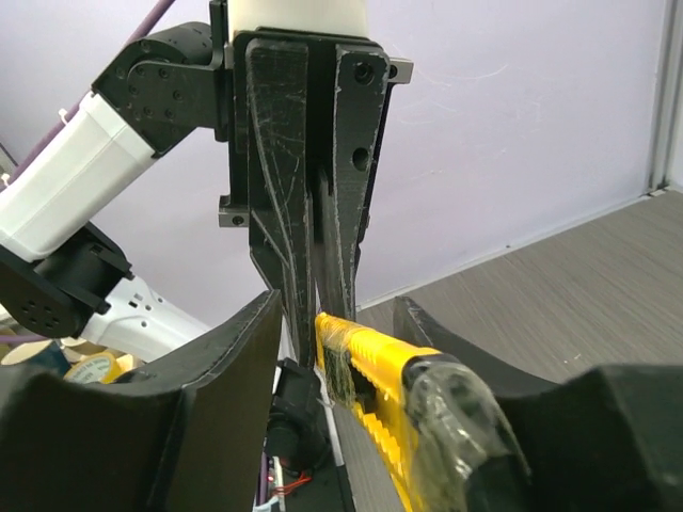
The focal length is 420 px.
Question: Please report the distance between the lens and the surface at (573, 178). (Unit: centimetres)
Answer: 76.6 centimetres

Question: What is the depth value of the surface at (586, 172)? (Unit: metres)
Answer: 0.765 metres

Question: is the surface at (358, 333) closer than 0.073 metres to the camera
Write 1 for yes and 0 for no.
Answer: 0

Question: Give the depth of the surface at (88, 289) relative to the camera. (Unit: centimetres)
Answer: 36.0 centimetres

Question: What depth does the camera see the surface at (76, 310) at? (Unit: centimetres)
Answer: 35.5 centimetres

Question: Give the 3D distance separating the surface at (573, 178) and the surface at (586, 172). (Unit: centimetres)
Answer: 2.6 centimetres

